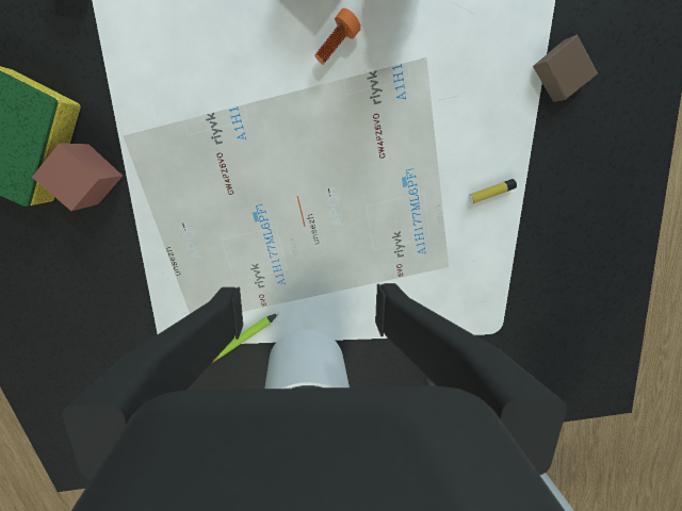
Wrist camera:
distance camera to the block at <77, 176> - 26.5 centimeters
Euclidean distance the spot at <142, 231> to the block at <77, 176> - 7.9 centimeters
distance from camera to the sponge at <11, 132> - 25.2 centimeters
